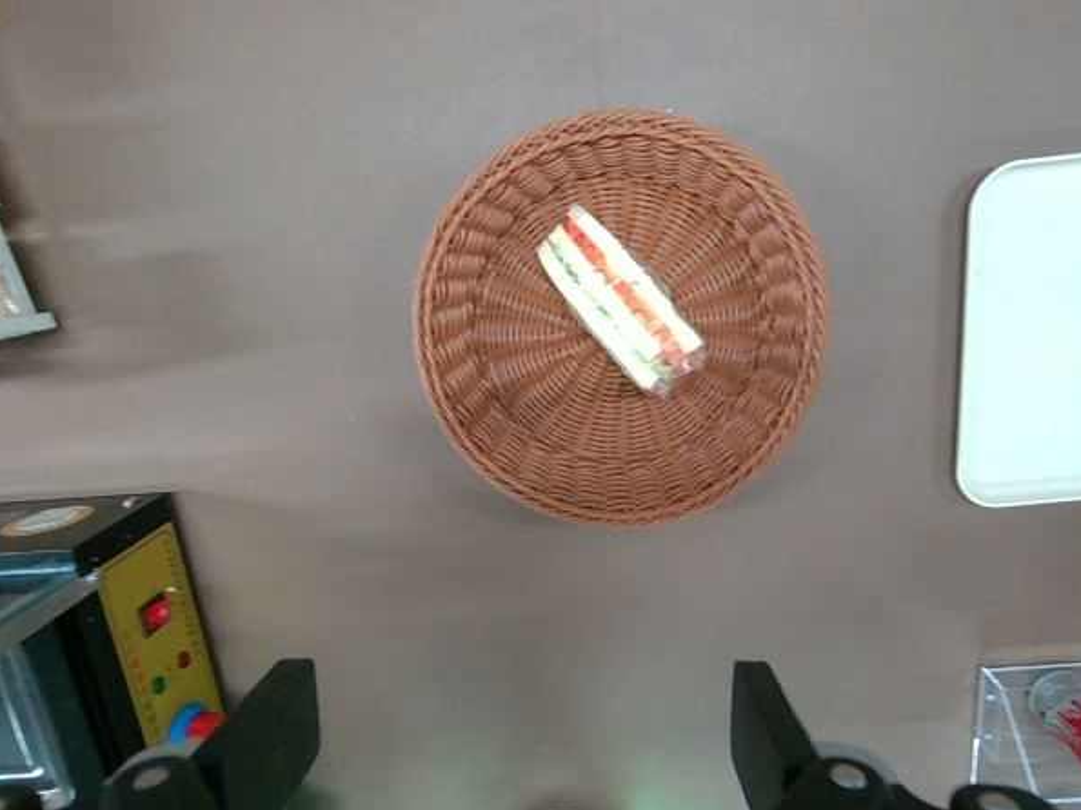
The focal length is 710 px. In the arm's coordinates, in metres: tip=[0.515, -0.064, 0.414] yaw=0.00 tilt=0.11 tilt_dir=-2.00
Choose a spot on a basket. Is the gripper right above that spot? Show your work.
Basket: pixel (531, 400)
Spot straight below the gripper: (586, 379)
Error right in the image ≈ -0.044 m
Error up in the image ≈ -0.017 m
Image right, in the arm's axes = (cos(yaw), sin(yaw)) = (cos(0.00), sin(0.00)) = (1.000, 0.000)
Image up, in the arm's axes = (-sin(yaw), cos(yaw)) = (0.000, 1.000)
Move = error right * image right + error up * image up = -0.044 * (1.000, 0.000) + (-0.017) * (0.000, 1.000) = (-0.044, -0.017) m
New position = tip + move = (0.515, -0.064) + (-0.044, -0.017) = (0.471, -0.081) m
Distance to move = sqrt((-0.044)^2 + (-0.017)^2) = 0.047 m
Lined up (within 0.02 m)? 0.047 >= 0.02, so no
